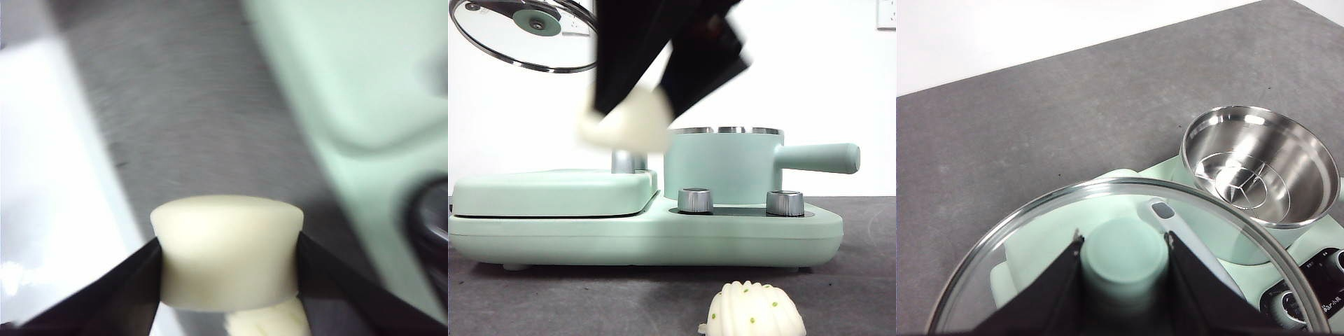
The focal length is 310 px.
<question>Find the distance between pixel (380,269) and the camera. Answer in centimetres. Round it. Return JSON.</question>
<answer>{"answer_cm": 18}</answer>
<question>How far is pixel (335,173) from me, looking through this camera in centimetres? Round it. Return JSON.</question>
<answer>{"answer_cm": 19}</answer>
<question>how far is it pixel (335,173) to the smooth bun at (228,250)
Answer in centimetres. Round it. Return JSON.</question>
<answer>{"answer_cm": 12}</answer>
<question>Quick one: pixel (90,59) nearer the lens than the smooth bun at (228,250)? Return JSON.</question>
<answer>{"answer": false}</answer>
